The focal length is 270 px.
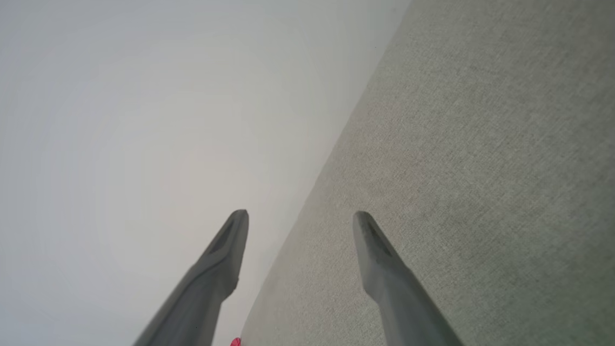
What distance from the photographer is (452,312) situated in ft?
0.51

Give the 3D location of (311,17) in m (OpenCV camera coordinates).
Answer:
(0.006, -0.271, 0.461)

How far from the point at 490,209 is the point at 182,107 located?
519mm

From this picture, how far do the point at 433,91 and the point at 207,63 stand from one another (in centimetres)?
40.6

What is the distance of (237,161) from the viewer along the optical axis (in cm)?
58.1

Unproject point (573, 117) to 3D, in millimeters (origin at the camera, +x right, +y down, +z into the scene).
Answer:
(124, -26, 125)

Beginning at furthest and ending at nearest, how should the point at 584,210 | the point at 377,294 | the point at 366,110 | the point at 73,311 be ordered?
the point at 73,311, the point at 366,110, the point at 584,210, the point at 377,294

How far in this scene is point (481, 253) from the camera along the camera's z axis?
148 millimetres

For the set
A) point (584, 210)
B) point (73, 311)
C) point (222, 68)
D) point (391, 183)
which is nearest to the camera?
point (584, 210)

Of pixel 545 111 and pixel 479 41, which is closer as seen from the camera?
pixel 545 111

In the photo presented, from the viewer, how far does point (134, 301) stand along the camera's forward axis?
71.1cm

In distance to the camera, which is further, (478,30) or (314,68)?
(314,68)

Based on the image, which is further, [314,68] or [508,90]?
[314,68]

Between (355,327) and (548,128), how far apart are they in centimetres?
19.5

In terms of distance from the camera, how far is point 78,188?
0.54 meters

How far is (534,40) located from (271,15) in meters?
0.41

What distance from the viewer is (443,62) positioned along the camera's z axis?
0.22m

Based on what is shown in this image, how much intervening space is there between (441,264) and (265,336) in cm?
38.5

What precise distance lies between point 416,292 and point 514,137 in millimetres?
126

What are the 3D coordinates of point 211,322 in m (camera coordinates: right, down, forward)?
(-0.027, 0.043, 0.075)

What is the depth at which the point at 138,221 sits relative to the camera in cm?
62.0

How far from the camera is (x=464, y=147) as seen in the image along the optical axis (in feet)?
0.58

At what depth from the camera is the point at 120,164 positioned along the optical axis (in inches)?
21.51
